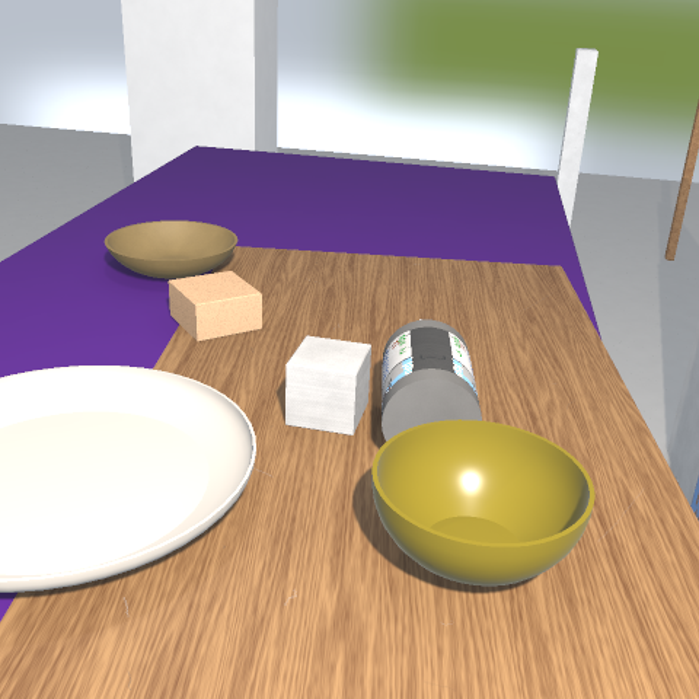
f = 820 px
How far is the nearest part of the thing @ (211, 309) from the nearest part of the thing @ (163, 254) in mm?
50
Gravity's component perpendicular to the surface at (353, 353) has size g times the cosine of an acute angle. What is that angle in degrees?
0
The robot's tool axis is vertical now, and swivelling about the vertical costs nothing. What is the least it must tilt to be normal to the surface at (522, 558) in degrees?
83
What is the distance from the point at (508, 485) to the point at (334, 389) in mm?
142
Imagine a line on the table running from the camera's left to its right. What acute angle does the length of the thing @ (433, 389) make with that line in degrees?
88
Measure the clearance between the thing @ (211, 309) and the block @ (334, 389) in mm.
124
